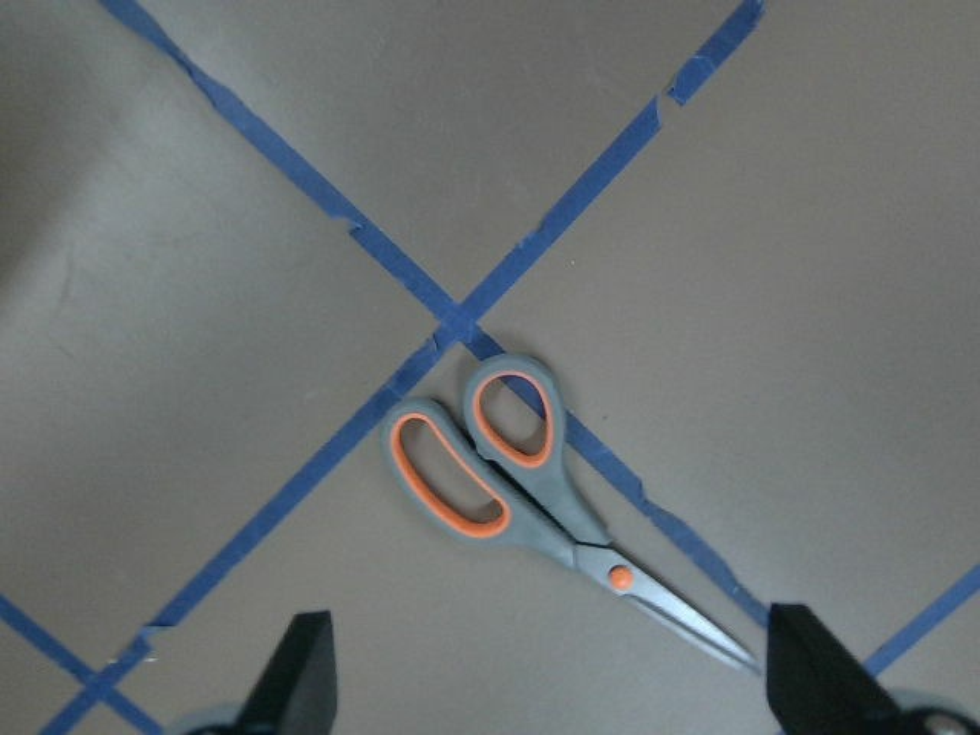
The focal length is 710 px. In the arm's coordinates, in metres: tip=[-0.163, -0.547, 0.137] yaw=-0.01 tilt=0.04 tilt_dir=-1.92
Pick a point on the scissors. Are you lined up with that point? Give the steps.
Scissors: pixel (542, 513)
Where the gripper would land: (527, 459)
Offset right in the image ≈ 0.006 m
Offset up in the image ≈ -0.026 m
Image right, in the arm's axes = (cos(yaw), sin(yaw)) = (cos(-0.01), sin(-0.01)) = (1.000, -0.010)
Image up, in the arm's axes = (-sin(yaw), cos(yaw)) = (0.010, 1.000)
Move = offset right × image right + offset up × image up = 0.006 × (1.000, -0.010) + (-0.026) × (0.010, 1.000) = (0.006, -0.026) m
Goal = tip + move = (-0.163, -0.547) + (0.006, -0.026) = (-0.157, -0.573) m
Distance to move = √(0.006² + (-0.026)²) = 0.027 m
Lined up (within 0.02 m)? 0.027 ≥ 0.02, so no
